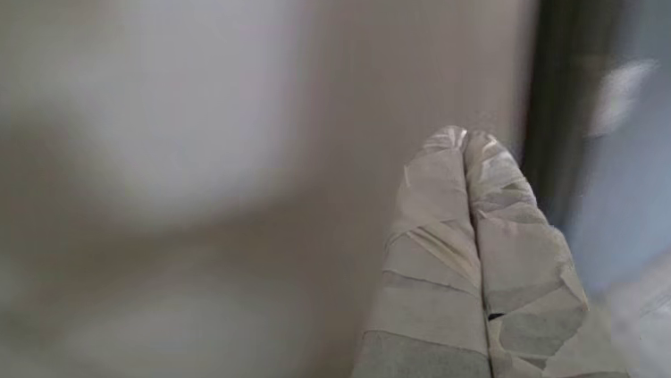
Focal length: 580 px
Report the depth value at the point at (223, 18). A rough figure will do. 39 cm
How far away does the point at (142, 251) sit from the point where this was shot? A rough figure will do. 52 cm
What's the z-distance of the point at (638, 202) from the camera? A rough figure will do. 78 cm
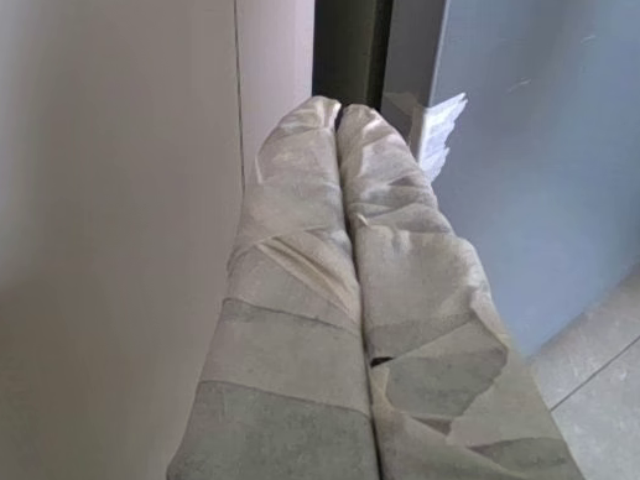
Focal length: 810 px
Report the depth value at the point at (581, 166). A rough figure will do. 85 cm
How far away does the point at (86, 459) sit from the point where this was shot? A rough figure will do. 75 cm
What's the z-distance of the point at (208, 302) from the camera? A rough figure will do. 72 cm
